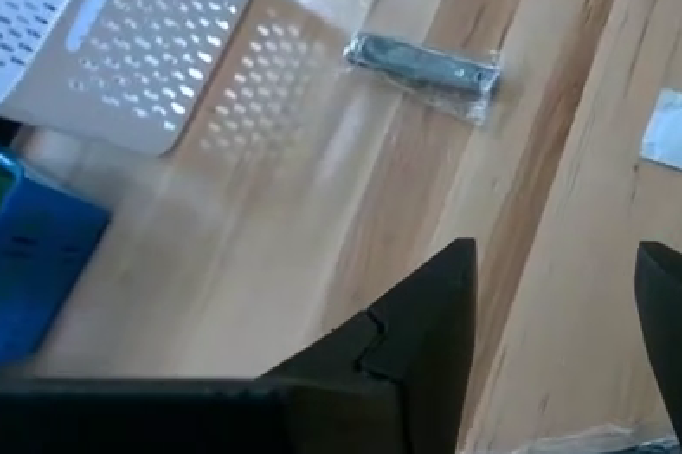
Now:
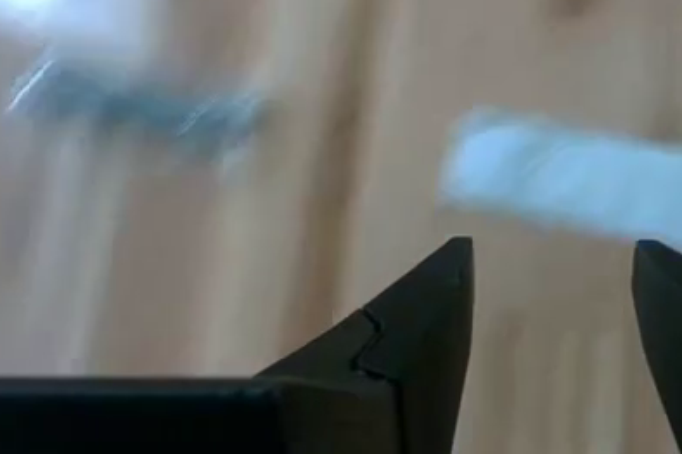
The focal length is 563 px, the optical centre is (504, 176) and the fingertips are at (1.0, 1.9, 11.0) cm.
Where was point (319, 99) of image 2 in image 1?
[548, 77]
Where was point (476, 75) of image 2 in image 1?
[677, 65]
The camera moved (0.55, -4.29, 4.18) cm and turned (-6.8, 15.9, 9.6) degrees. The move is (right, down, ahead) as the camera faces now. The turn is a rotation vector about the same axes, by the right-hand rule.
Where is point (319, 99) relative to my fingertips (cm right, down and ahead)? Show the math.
In image 1: (548, 77)
Lens distortion: small
With the camera's turn undone = (548, 77) rotated by (6.8, -15.9, -9.6) degrees = (366, 10)
Parallax in y = 10 - 99 = -89 px
Pixels from centre = 10 - 176 = -166 px
Depth = (focal length * move down - pixels from centre * move ahead) / parallax = (563 * (-4.29) - (-166) * 4.18) / (-89) = (-2415.27 - (-693.88)) / (-89) = -1721.39 / (-89) = 19.3 cm
Right of the camera = (x - centre x) * depth / focal length = (319 - 504) * 19.3 / 563 = -6.3 cm
Down from the camera = (y - centre y) * depth / focal length = (99 - 176) * 19.3 / 563 = -2.6 cm
Offset = (right, down, depth) - fingertips = (-6.3, -2.6, 19.3) - (1.0, 1.9, 11.0) = (-7.3, -4.5, 8.3) cm
Between the fingers? no
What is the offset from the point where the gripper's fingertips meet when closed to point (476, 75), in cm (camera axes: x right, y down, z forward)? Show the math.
In image 1: (677, 65)
Lens distortion: small
With the camera's turn undone = (677, 65) rotated by (6.8, -15.9, -9.6) degrees = (493, -15)
Parallax in y = -15 - 75 = -90 px
Pixels from centre = -15 - 176 = -191 px
Depth = (focal length * move down - pixels from centre * move ahead) / parallax = (563 * (-4.29) - (-191) * 4.18) / (-90) = (-2415.27 - (-798.38)) / (-90) = -1616.89 / (-90) = 18.0 cm
Right of the camera = (x - centre x) * depth / focal length = (476 - 504) * 18.0 / 563 = -0.9 cm
Down from the camera = (y - centre y) * depth / focal length = (75 - 176) * 18.0 / 563 = -3.2 cm
Offset = (right, down, depth) - fingertips = (-0.9, -3.2, 18.0) - (1.0, 1.9, 11.0) = (-1.9, -5.1, 7.0) cm
Between the fingers? no
